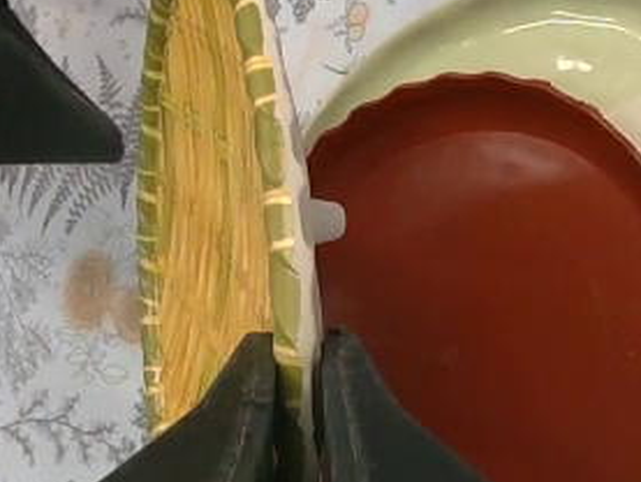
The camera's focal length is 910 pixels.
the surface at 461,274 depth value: 0.287 m
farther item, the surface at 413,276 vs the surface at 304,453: The surface at 413,276
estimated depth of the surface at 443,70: 0.313 m
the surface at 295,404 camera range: 0.125 m
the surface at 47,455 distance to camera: 0.448 m
